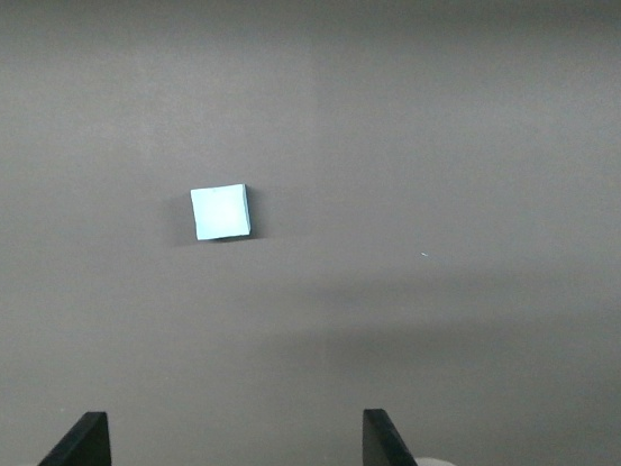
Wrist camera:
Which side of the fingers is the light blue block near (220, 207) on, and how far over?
Left 0.042 m.
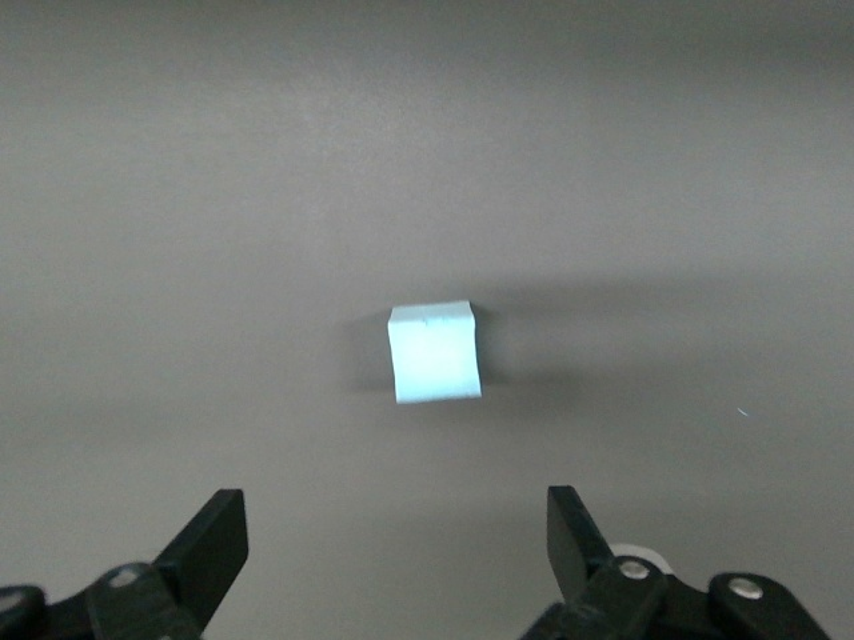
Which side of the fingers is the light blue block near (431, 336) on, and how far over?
Right 0.010 m.
